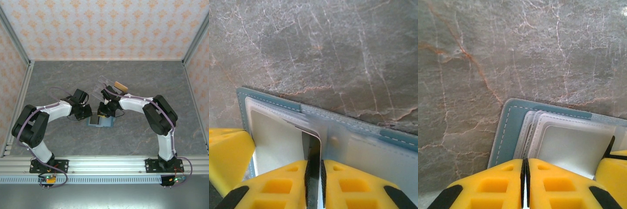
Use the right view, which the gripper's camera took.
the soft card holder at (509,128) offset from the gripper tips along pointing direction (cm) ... 0.6
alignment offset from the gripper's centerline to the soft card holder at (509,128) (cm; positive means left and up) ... [0.8, 2.0]
